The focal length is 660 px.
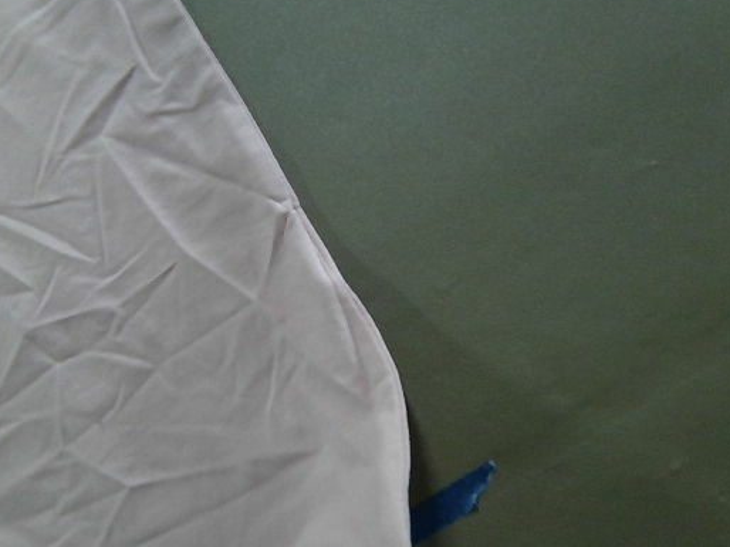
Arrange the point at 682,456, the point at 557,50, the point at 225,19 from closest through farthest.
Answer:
1. the point at 682,456
2. the point at 557,50
3. the point at 225,19

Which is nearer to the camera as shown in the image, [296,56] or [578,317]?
[578,317]

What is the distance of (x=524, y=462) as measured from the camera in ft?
0.661

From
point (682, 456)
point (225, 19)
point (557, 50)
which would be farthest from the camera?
point (225, 19)

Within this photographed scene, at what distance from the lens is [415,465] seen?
0.678ft

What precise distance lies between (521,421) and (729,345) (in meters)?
0.065

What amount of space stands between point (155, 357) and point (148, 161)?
0.070m

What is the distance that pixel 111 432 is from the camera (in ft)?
0.732

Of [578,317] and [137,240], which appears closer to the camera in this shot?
[578,317]

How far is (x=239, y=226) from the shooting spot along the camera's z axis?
22.6 cm

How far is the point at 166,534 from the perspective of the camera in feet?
0.706

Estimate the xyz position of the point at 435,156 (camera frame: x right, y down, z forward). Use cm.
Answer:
(2.3, -3.9, 22.1)

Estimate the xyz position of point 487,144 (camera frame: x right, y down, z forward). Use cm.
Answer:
(4.0, -4.2, 21.8)

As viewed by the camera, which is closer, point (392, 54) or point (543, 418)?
point (543, 418)

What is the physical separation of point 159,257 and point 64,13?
0.343 ft

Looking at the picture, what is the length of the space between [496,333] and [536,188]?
0.049 m

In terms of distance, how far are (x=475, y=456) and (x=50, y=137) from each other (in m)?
0.190

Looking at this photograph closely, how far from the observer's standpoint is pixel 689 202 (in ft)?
0.673

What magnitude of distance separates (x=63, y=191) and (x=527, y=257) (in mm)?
166

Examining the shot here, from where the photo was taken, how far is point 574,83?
0.217 m

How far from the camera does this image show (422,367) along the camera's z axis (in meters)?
0.211

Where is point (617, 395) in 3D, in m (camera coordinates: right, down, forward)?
(0.077, 0.037, 0.200)

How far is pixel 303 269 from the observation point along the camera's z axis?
220mm
